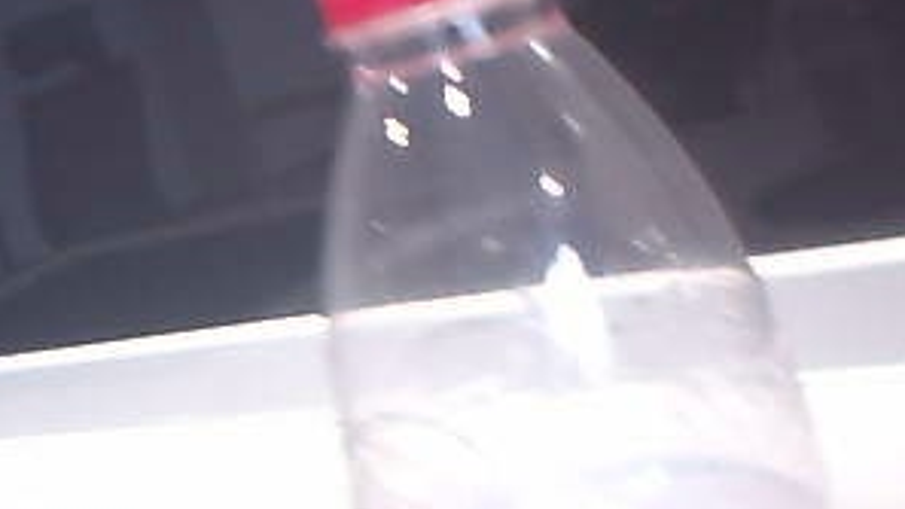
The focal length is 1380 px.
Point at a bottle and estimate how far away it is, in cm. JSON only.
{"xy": [580, 446], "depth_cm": 17.4}
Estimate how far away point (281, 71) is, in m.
0.74
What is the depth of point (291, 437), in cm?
75.4
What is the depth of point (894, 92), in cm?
58.2
